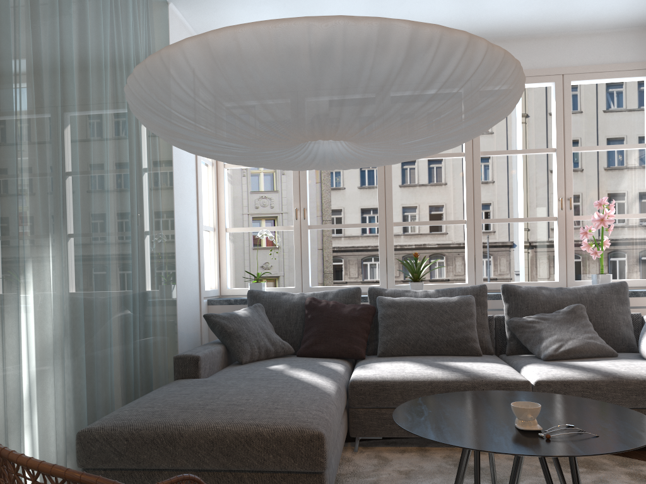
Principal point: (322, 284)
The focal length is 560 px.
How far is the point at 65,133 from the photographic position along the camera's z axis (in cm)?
244

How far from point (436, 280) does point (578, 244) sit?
1392cm

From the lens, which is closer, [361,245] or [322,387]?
[322,387]

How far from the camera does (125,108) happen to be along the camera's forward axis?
9.91 feet

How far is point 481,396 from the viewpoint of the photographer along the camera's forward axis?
223 cm

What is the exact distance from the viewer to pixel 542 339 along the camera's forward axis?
11.2 feet

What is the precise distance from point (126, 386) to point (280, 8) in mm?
2653

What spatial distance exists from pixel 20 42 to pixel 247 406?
168 cm

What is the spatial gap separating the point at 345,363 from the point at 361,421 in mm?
579

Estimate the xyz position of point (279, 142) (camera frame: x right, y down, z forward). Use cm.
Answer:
(-15, -50, 197)

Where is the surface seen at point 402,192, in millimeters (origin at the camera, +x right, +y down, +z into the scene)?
(8378, -9680, 59034)

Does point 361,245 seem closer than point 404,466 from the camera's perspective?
No

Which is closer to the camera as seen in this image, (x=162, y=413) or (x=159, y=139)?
(x=162, y=413)

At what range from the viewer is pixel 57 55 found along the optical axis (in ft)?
7.85

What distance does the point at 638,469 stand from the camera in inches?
104

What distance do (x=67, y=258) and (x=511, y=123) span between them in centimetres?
5746

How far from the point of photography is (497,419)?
1.87m

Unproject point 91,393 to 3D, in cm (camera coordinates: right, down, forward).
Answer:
(-108, 51, 261)

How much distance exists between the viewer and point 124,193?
2.98 m

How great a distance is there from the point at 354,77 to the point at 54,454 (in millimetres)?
1913

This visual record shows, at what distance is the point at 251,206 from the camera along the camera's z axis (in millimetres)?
63129

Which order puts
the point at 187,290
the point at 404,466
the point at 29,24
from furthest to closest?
the point at 187,290
the point at 404,466
the point at 29,24

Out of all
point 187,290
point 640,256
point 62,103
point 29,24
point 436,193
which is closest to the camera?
point 29,24
